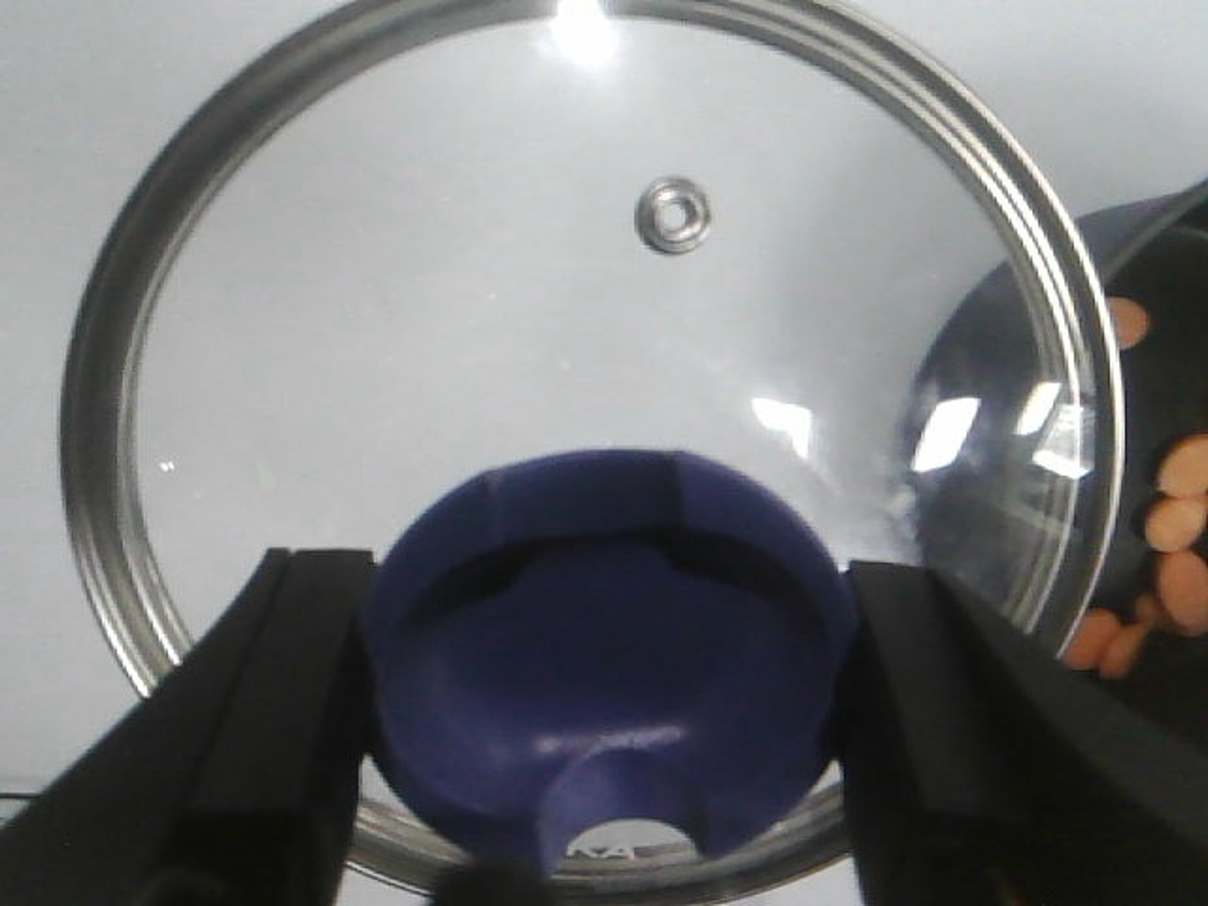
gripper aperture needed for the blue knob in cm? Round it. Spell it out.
five centimetres
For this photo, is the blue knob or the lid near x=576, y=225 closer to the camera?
the blue knob
